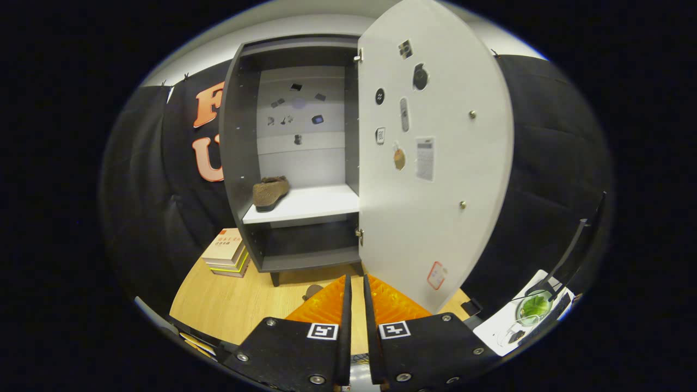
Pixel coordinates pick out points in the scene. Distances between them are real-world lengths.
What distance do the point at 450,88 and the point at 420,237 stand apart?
0.710 feet

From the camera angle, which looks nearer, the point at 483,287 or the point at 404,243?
the point at 404,243

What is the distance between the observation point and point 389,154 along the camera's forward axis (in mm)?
279

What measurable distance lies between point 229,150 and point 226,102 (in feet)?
0.46

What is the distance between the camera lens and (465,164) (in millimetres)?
141

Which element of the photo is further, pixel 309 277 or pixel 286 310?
pixel 309 277

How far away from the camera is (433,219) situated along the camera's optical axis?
0.20 metres

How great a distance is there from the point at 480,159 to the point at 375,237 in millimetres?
300

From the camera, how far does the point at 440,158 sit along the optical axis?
0.17 m

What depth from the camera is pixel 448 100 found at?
0.445 ft

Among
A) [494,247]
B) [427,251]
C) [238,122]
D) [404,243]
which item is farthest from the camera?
[494,247]

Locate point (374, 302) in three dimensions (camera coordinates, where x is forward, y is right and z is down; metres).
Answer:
(0.098, 0.014, 0.073)

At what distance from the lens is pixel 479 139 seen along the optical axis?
0.12m

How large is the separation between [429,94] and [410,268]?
0.28m

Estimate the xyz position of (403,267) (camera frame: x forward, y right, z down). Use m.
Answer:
(0.280, 0.087, 0.127)

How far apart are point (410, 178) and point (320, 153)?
0.50m

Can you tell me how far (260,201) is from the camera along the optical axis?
0.42m

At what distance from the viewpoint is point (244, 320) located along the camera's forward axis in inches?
13.14

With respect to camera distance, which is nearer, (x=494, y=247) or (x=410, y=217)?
(x=410, y=217)

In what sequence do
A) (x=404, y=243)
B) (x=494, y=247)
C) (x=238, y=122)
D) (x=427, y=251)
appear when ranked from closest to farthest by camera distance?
(x=427, y=251) → (x=404, y=243) → (x=238, y=122) → (x=494, y=247)

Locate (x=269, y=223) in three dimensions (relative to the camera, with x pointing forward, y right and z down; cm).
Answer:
(67.1, -34.4, 9.5)

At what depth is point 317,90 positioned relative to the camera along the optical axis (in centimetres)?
55.2

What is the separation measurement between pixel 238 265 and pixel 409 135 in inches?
26.61
